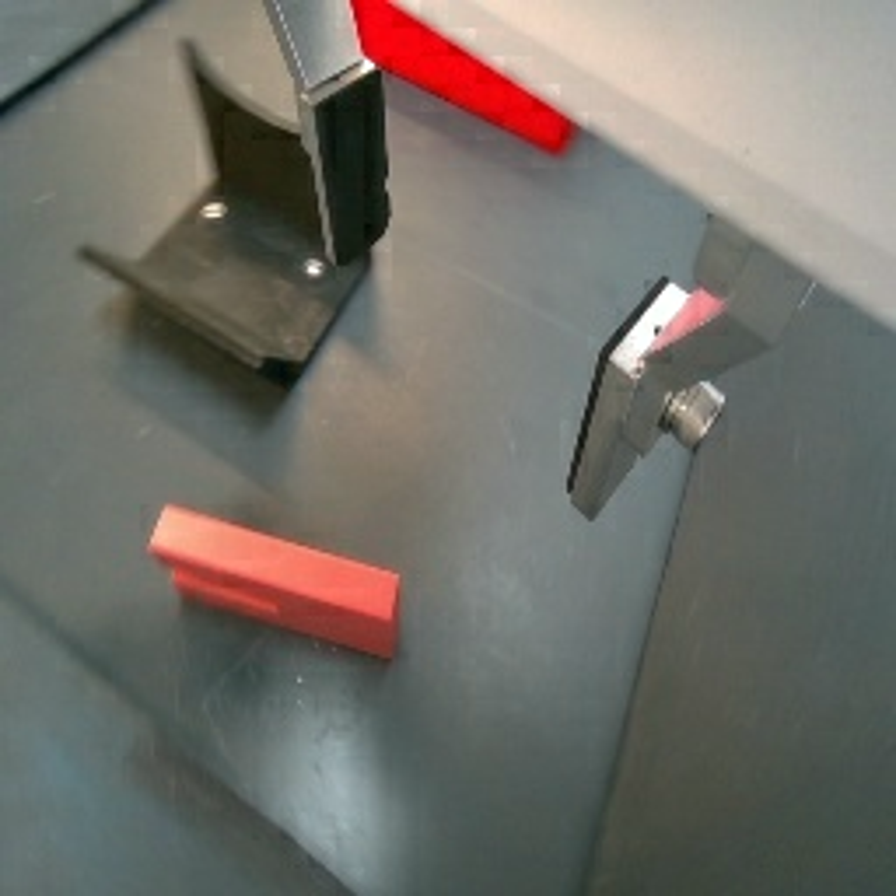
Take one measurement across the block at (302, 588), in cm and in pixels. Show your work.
True size ≈ 10.1 cm
Edges: (153, 543), (397, 618)
Size in the image = √((397 − 153)² + (618 − 543)²) = 255 px
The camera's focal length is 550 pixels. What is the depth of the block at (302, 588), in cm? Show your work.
Depth = focal length × true size / size in the image = 550 × 10.1 / 255 = 21.8 cm
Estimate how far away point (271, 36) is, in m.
0.450
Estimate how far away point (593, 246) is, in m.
0.364
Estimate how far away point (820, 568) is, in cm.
20.8
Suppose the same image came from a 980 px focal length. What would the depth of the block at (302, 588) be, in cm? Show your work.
Depth = focal length × true size / size in the image = 980 × 10.1 / 255 = 38.8 cm
